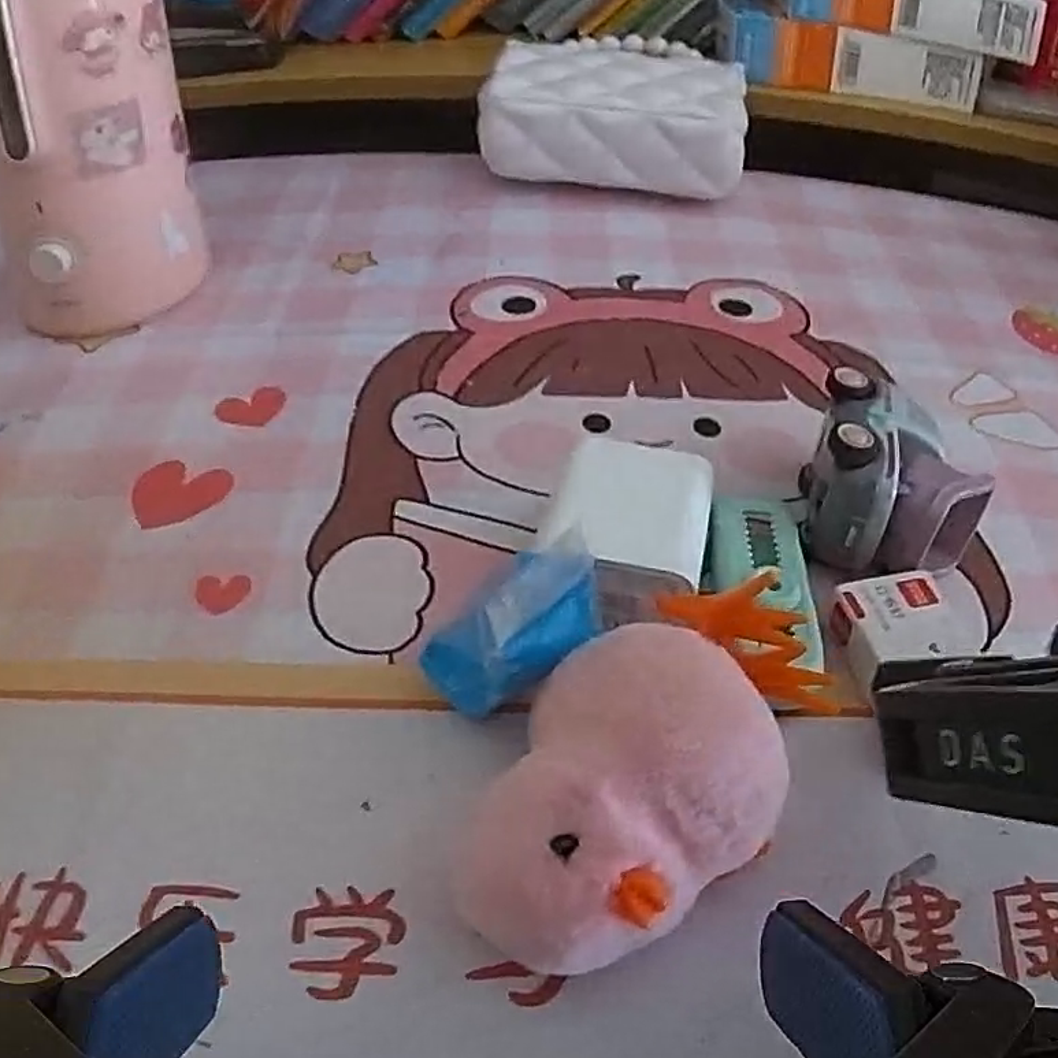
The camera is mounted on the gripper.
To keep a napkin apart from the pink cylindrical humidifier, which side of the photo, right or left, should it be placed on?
Right
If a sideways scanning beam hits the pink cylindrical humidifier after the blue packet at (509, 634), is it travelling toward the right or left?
Left
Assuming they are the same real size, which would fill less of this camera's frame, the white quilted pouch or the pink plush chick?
The white quilted pouch
